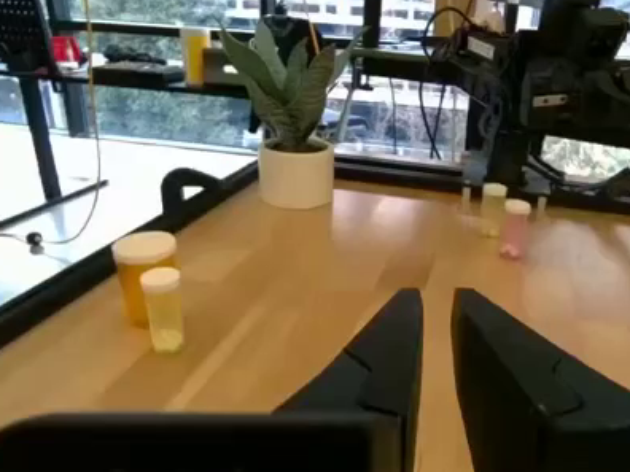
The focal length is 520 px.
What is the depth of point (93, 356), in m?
0.375
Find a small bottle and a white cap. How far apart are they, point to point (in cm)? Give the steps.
Small bottle: at (159, 282), depth ≈ 36.5 cm
White cap: at (147, 247), depth ≈ 39.9 cm
Difference in the image plane ≈ 3.4 cm
Depth difference = 39.9 - 36.5 = 3.4 cm
Straight-line distance = √(difference in the image plane² + depth difference²) = √(3.4² + 3.4²) = 4.8 cm
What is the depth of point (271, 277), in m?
0.498
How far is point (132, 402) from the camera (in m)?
0.337
